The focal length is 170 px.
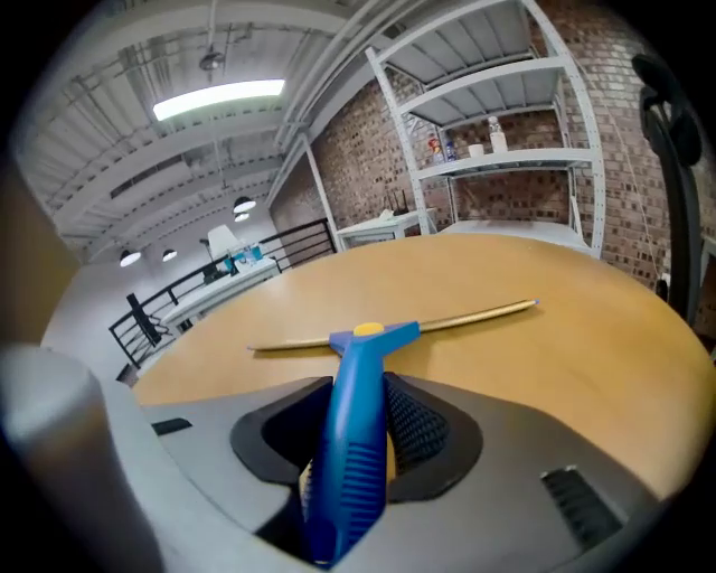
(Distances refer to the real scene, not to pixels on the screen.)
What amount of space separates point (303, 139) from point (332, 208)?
143.9 cm

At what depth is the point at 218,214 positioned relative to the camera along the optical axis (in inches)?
174.14

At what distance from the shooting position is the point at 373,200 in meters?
2.198

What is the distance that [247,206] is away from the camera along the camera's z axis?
11.161 ft

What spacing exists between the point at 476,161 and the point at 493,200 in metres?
0.717

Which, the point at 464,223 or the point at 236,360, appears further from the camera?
the point at 464,223

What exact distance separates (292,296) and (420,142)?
6.119ft

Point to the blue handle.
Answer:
(355, 432)

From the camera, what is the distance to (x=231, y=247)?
1038 mm

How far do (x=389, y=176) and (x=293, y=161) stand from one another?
9.480ft

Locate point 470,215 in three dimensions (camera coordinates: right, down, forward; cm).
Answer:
(99.9, -65.7, 129.4)

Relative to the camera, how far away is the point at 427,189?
4.898 ft

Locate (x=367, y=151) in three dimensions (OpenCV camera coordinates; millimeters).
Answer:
(102, -1749, 1814)

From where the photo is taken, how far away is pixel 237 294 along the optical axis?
906 mm

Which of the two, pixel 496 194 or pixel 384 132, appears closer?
pixel 496 194

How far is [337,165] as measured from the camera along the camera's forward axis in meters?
2.345

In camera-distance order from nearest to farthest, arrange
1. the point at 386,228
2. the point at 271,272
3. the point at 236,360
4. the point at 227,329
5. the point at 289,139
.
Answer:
the point at 236,360, the point at 227,329, the point at 271,272, the point at 386,228, the point at 289,139

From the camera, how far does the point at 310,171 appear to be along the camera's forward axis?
117.91 inches
